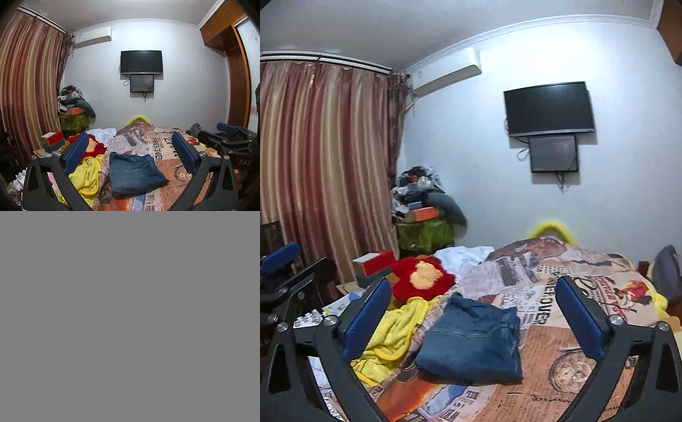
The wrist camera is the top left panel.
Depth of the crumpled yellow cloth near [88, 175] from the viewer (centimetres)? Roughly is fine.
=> 38 centimetres
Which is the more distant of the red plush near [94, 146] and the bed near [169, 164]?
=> The red plush
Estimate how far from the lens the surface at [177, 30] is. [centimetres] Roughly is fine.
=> 151 centimetres
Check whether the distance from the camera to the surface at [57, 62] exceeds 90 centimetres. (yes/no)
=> Yes
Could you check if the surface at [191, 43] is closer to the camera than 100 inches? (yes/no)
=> Yes
